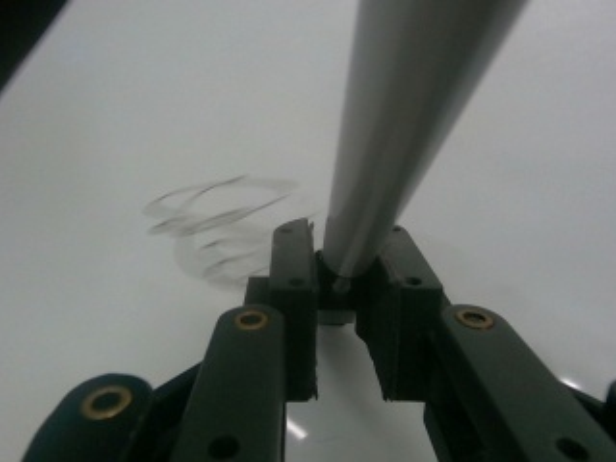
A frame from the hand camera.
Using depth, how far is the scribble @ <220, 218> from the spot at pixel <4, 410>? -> 0.105 meters
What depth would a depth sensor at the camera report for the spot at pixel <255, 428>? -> 0.050 meters
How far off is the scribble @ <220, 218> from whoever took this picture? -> 0.145 meters
